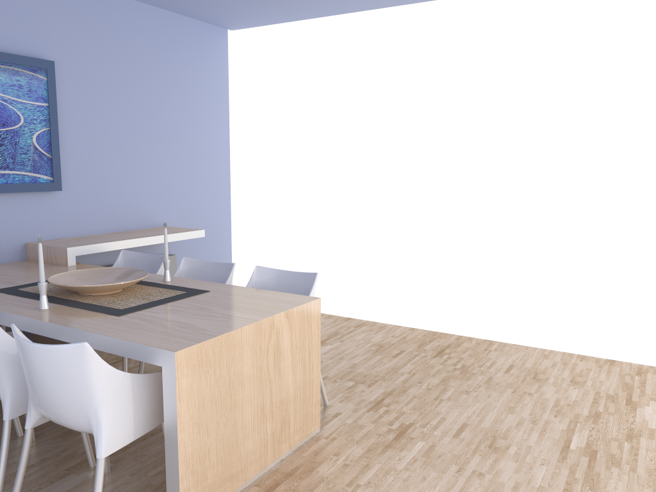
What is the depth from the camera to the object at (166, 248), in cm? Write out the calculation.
Opposite edges: (165, 222), (167, 281)
True size parallel to the image plane: about 34.3 cm
Apparent size = sqrt((167 - 165)^2 + (281 - 222)^2) = 59 px
Focal length: about 570 px
Depth = focal length * true size / apparent size = 570 * 34.3 / 59 = 331.4 cm
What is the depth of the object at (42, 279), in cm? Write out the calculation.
Opposite edges: (39, 234), (43, 309)
True size parallel to the image plane: about 34.4 cm
Apparent size = sqrt((43 - 39)^2 + (309 - 234)^2) = 75 px
Depth = focal length * true size / apparent size = 570 * 34.4 / 75 = 261.4 cm
